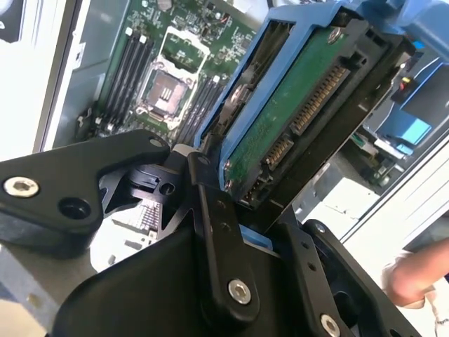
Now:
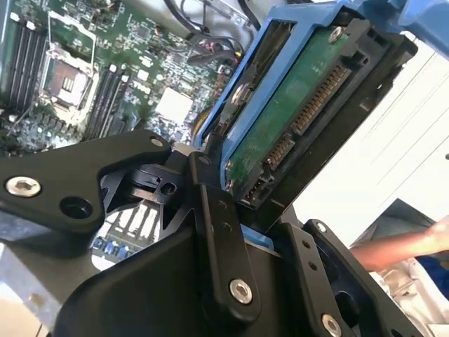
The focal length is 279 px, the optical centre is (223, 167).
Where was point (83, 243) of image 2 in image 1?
on the gripper
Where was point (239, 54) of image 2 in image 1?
hidden
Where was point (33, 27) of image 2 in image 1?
[144, 41]
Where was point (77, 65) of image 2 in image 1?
[179, 76]
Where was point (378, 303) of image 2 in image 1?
on the gripper
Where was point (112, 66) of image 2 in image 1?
[216, 77]
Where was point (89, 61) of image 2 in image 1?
[193, 72]
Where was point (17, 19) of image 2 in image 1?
[130, 33]
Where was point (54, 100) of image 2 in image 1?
[150, 108]
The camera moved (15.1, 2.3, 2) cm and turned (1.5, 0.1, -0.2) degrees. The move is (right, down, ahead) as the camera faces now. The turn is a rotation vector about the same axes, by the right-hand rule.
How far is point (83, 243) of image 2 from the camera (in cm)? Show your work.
In image 1: it moves with the camera, so can't triangulate
Depth by eye ≈ 6.5 cm
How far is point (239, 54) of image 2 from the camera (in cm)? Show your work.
In image 1: hidden, so can't triangulate
Depth by eye ≈ 41.4 cm
